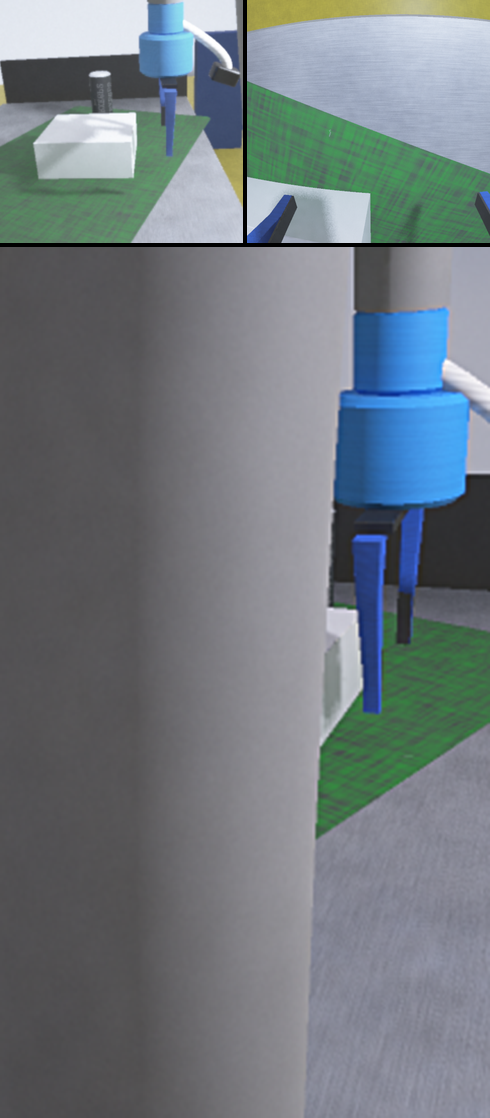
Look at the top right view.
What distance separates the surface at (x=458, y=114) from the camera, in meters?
Maybe 0.175 meters.
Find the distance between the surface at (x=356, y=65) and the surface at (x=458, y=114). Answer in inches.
About 3.7 inches apart.
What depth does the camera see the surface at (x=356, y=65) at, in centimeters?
Roughly 17.1 centimeters.
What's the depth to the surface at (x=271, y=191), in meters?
Depth: 0.209 meters.
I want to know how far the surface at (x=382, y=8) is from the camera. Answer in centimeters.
Roughly 87.0 centimeters.
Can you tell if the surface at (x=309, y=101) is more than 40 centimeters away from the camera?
No.
